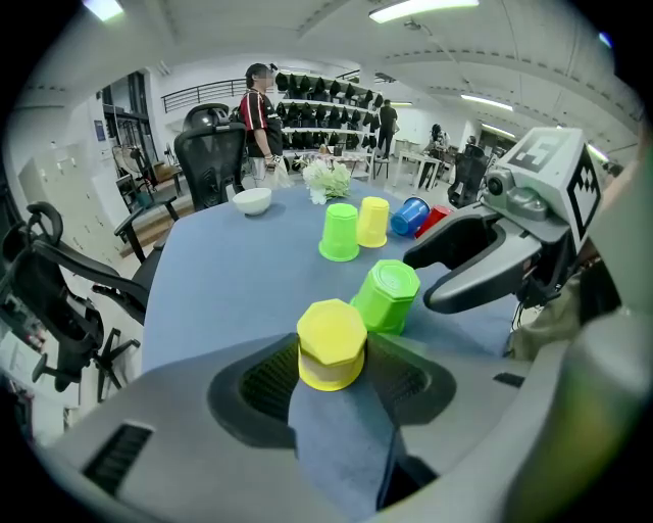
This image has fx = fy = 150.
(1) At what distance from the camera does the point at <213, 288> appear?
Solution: 20.5 centimeters
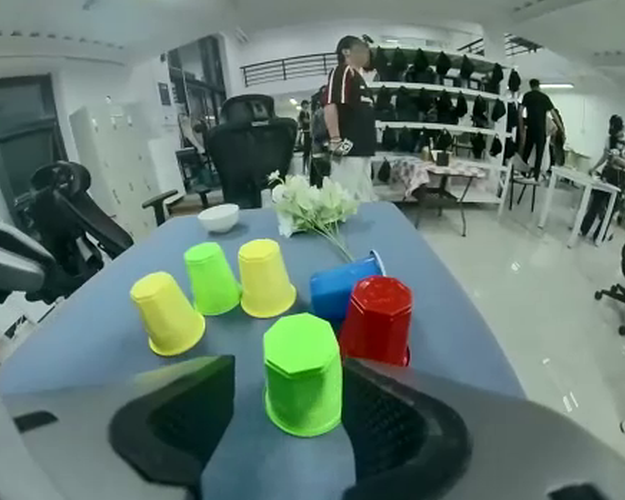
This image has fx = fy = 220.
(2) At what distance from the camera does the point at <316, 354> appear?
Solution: 12.6 centimeters
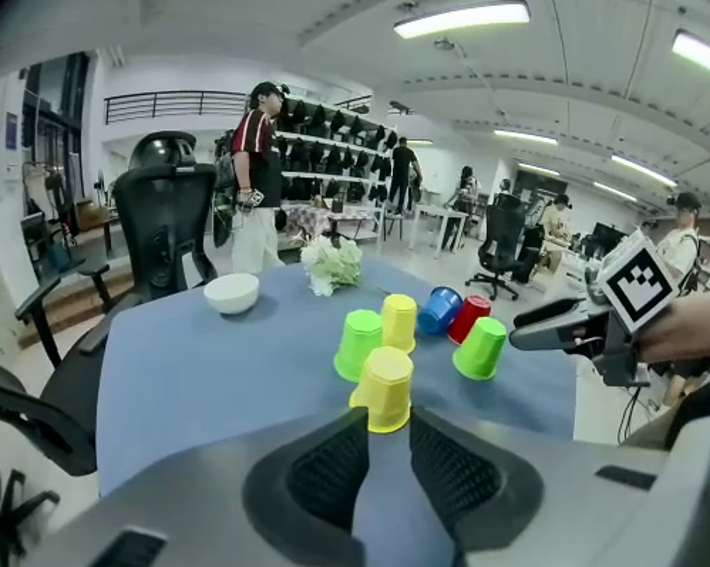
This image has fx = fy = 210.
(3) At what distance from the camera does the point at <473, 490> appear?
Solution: 4.9 centimeters
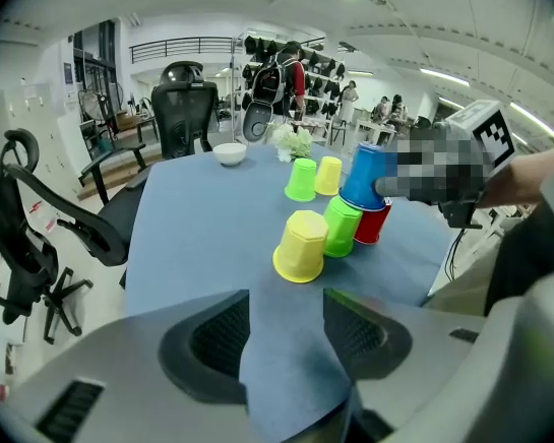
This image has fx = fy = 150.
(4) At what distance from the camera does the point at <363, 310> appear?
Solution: 7.6 centimeters
